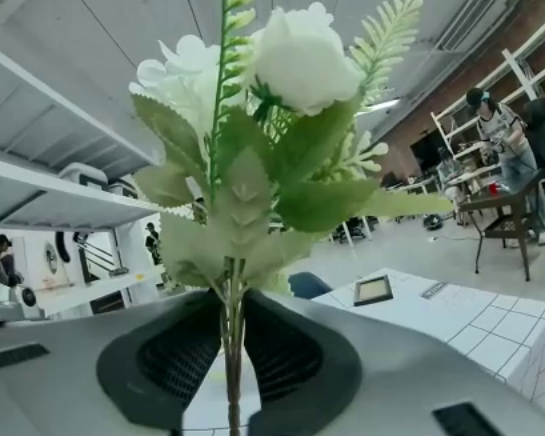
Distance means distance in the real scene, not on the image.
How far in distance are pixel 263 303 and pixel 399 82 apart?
15.283 ft

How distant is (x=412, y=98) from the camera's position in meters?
3.639

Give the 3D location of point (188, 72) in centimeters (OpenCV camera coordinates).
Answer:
(-4.4, -8.0, 8.6)

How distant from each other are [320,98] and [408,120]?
17.408 ft

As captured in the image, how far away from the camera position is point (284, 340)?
3.26 inches

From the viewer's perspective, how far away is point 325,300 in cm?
70.5

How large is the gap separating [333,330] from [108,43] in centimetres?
224.5

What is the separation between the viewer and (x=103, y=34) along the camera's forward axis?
0.862 meters

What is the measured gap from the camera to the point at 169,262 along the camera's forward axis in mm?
94

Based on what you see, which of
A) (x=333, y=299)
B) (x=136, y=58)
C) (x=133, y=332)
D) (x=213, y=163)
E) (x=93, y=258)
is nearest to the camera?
(x=133, y=332)

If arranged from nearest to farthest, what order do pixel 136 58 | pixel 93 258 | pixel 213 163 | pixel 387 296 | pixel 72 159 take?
1. pixel 213 163
2. pixel 387 296
3. pixel 72 159
4. pixel 136 58
5. pixel 93 258

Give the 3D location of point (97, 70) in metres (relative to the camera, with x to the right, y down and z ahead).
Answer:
(-1.615, -1.391, 1.140)

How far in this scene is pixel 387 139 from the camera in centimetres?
441.0

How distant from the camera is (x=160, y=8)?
0.924 m

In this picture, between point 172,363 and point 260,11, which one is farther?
point 260,11

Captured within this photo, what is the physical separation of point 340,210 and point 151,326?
99mm

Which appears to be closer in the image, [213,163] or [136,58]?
[213,163]

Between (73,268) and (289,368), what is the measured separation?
419.7 centimetres

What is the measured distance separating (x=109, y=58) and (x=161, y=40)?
529 millimetres

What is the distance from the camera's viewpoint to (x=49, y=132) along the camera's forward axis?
60.7 centimetres

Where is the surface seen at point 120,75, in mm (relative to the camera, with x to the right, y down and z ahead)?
(-1488, -1427, 1344)

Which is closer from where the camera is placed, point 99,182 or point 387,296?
point 387,296

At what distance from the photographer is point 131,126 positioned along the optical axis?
1959 mm
